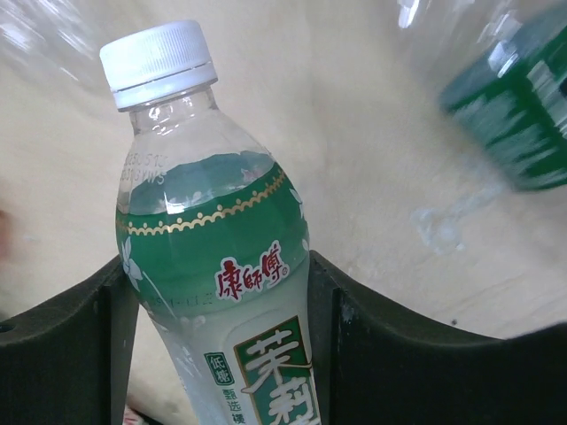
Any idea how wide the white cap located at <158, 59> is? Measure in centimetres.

approximately 1.6 cm

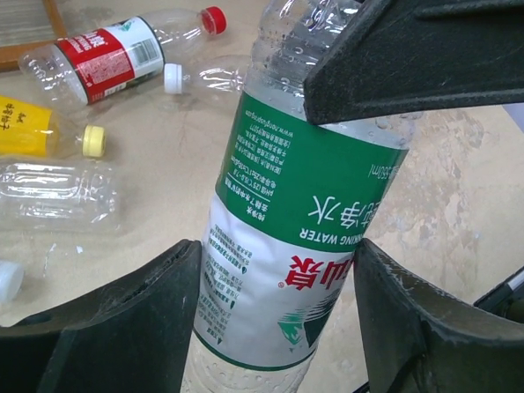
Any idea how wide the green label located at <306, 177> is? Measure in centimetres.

approximately 3.7 cm

